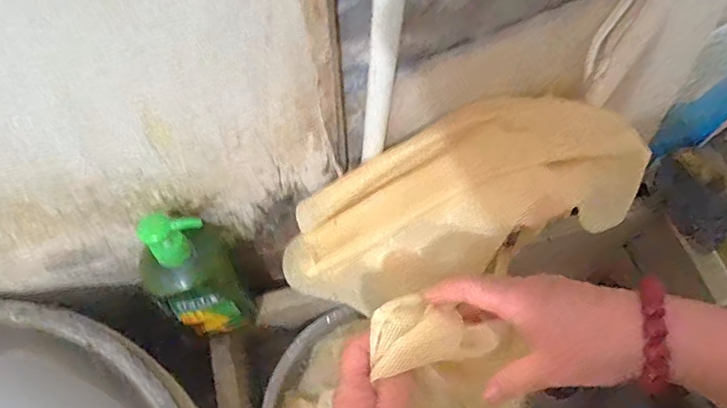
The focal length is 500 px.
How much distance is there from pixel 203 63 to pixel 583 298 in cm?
30.2

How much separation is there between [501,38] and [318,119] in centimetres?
17.7

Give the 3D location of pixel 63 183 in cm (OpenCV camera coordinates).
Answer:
(-26.6, -1.8, 44.0)

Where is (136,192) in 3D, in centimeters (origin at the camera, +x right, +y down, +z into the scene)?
(-21.7, -1.1, 47.5)

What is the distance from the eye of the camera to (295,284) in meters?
0.597

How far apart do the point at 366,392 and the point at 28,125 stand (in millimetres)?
313

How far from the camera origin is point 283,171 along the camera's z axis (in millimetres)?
506

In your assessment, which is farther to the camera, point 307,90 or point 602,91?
point 602,91

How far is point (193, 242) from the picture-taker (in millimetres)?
527

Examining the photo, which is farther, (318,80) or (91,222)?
(91,222)

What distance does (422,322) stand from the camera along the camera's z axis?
0.358 m

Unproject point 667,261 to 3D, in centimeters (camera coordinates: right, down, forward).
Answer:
(47.0, 8.8, 76.5)

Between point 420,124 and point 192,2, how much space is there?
24.6cm

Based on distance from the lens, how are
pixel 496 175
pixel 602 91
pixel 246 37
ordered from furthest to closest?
pixel 602 91, pixel 496 175, pixel 246 37

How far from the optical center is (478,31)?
42.3 centimetres

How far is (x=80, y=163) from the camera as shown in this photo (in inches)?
16.51

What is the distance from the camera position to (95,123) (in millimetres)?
382

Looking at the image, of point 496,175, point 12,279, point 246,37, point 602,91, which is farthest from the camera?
point 12,279

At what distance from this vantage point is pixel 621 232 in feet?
2.642

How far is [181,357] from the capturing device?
3.061 feet

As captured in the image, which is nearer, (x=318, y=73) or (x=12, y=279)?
(x=318, y=73)

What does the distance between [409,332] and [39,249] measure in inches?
16.06

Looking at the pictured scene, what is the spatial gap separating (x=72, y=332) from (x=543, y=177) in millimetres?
511
